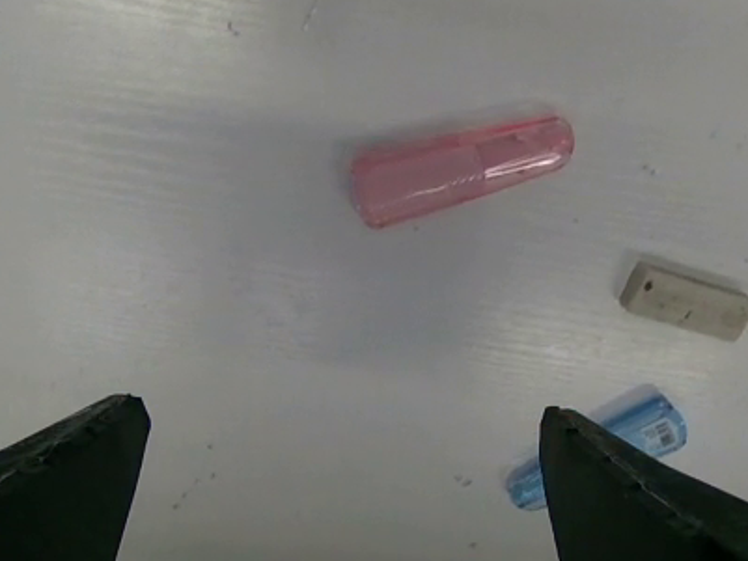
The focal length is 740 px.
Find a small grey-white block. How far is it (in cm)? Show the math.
Pixel: (659, 293)
Edge pixels: (680, 327), (694, 279)
Span in the image = √((694 − 680)² + (327 − 279)²) = 50 px
Physical span ≈ 2.1 cm
Depth = focal length × physical span / span in the image = 740 × 2.1 / 50 = 31.1 cm
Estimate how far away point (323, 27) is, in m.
0.26
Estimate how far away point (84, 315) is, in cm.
29.4
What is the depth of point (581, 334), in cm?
31.7
